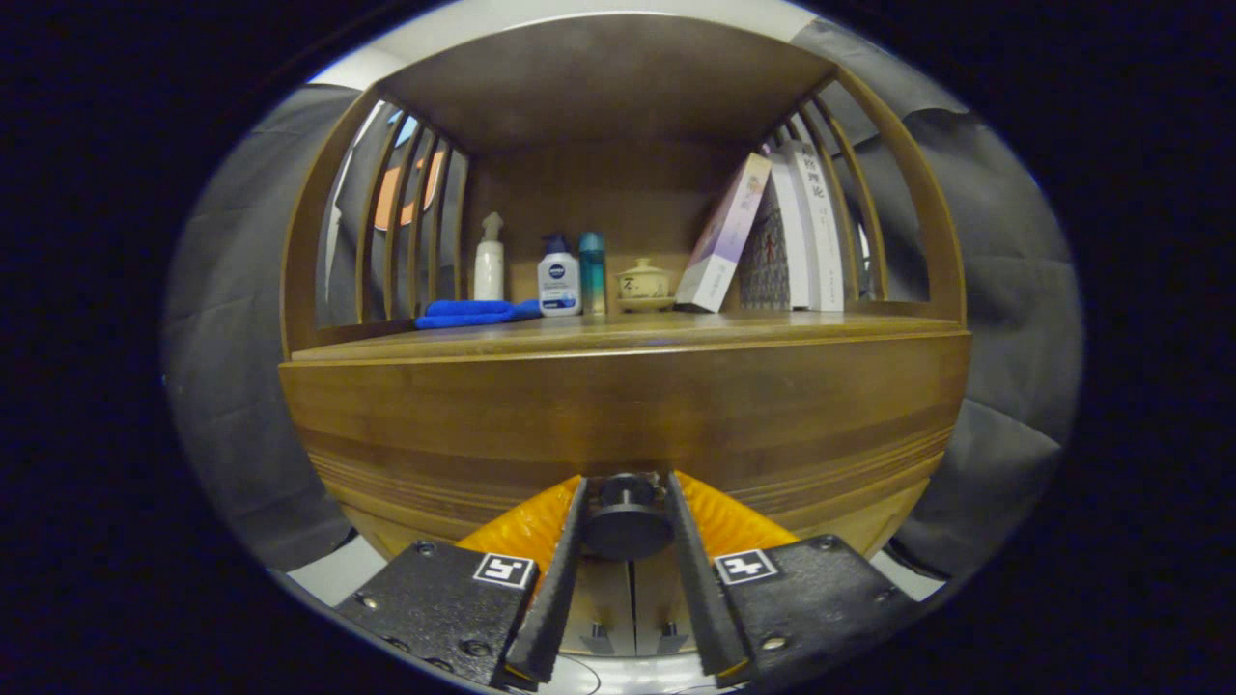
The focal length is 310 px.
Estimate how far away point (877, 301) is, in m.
0.242
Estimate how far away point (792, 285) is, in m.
0.313
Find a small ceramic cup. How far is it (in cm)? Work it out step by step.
Location: (641, 281)
Endpoints: (618, 279), (667, 277)
Span in pixels = √((667 - 618)² + (279 - 277)²) = 49 px
True span ≈ 6.5 cm
Depth = focal length · true span / span in pixels = 310 · 6.5 / 49 = 41.1 cm
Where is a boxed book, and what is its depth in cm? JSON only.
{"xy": [718, 247], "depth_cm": 29.7}
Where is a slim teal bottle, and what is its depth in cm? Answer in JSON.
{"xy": [590, 242], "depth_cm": 43.3}
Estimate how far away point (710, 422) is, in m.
0.142
